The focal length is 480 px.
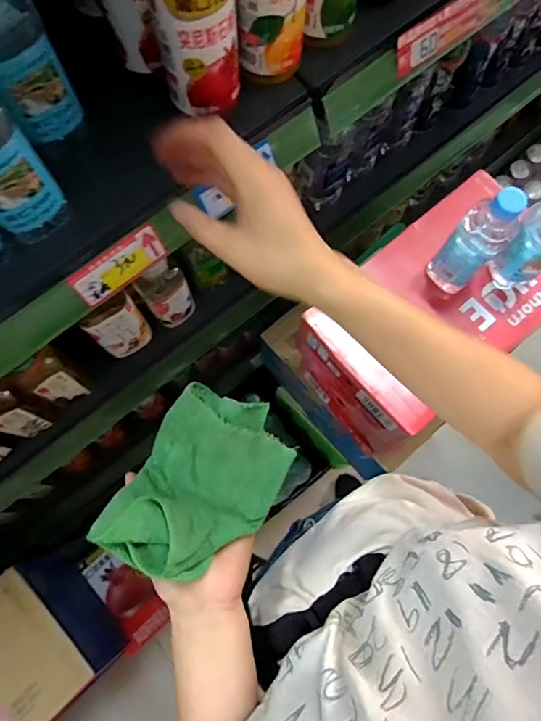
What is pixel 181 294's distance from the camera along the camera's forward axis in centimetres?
67.8

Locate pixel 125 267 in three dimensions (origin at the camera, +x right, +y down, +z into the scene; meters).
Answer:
(-0.133, -0.085, 0.438)

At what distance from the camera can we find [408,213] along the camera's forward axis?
47.09 inches

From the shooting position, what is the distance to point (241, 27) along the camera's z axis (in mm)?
411

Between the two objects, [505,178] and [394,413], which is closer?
[394,413]

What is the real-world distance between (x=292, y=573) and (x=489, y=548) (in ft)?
0.680

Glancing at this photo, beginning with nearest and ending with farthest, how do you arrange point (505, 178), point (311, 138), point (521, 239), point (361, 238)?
point (311, 138) → point (521, 239) → point (361, 238) → point (505, 178)

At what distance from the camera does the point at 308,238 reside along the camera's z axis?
0.346 metres

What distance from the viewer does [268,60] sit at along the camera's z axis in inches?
17.12

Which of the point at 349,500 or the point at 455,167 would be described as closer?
the point at 349,500

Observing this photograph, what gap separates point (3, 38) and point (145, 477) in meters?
0.347

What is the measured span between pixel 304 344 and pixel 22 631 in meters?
0.652

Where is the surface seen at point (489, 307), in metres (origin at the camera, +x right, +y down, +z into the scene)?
(0.300, -0.073, 0.654)

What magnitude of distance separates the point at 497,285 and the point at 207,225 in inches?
18.79

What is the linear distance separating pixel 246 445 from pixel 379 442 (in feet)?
1.410

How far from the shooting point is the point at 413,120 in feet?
2.637

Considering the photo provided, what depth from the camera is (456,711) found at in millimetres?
217

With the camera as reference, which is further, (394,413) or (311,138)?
(394,413)

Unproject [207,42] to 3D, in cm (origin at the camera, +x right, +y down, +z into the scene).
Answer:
(-4.8, -24.4, 36.6)

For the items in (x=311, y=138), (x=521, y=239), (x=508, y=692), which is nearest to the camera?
(x=508, y=692)

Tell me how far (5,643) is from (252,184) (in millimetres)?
838

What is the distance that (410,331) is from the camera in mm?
357

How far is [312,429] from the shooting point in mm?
1102
